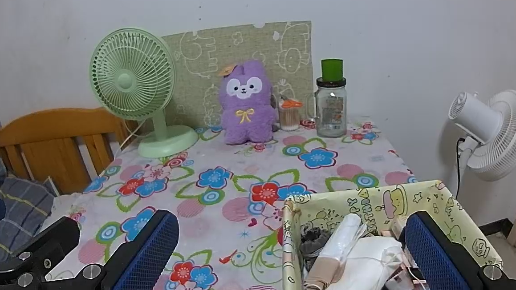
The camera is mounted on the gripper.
Suppose a caption reads 'the purple plush toy appears on the right side of the white fan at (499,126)'. Is the caption in error?
Answer:
yes
If this picture were rotated 180 degrees, would the white fan end up to the left or right of the purple plush toy?
Answer:
left
